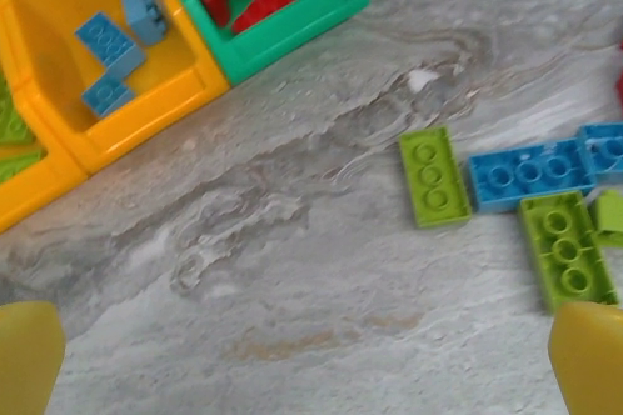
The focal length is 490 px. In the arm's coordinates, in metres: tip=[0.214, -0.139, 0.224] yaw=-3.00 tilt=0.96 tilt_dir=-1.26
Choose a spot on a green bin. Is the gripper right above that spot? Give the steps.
Green bin: pixel (292, 33)
Going straight down, the gripper lands at: (393, 383)
Offset right in the image ≈ -0.049 m
Offset up in the image ≈ 0.227 m
Image right, in the arm's axes = (cos(yaw), sin(yaw)) = (cos(-3.00), sin(-3.00)) = (-0.990, -0.141)
Image up, in the arm's axes = (-sin(yaw), cos(yaw)) = (0.141, -0.990)
Move = offset right × image right + offset up × image up = -0.049 × (-0.990, -0.141) + 0.227 × (0.141, -0.990) = (0.081, -0.218) m
Goal = tip + move = (0.214, -0.139) + (0.081, -0.218) = (0.295, -0.357) m
Distance to move = √(0.081² + (-0.218)²) = 0.233 m
Lined up (within 0.02 m)? 0.233 ≥ 0.02, so no
